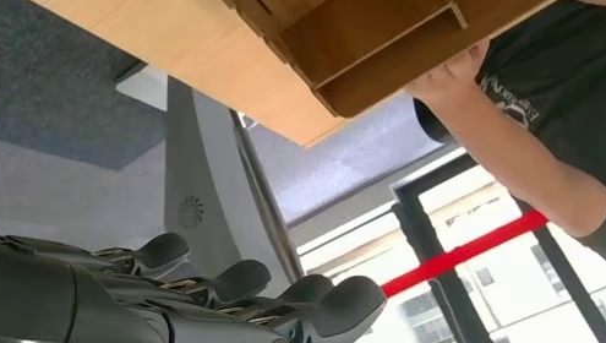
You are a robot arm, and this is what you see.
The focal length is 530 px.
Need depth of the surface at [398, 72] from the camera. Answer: 14 inches
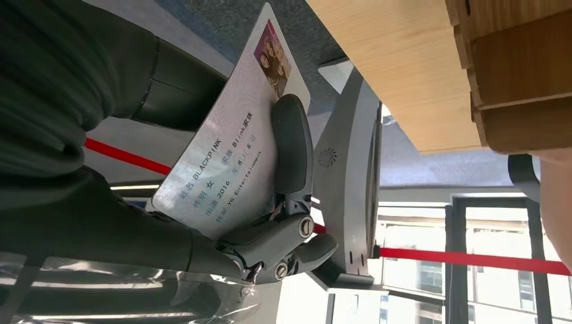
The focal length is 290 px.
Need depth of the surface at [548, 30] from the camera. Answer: 7 inches
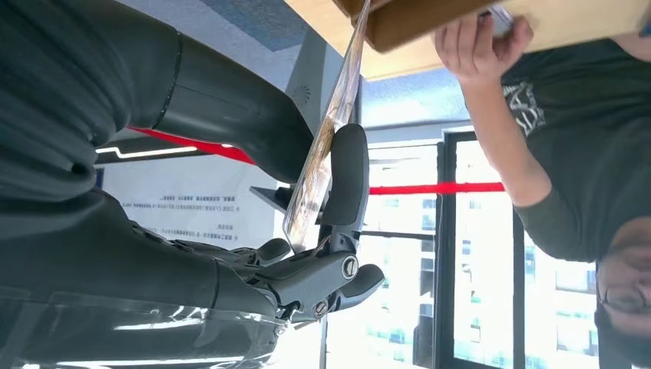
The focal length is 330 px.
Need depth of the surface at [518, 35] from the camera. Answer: 17 inches
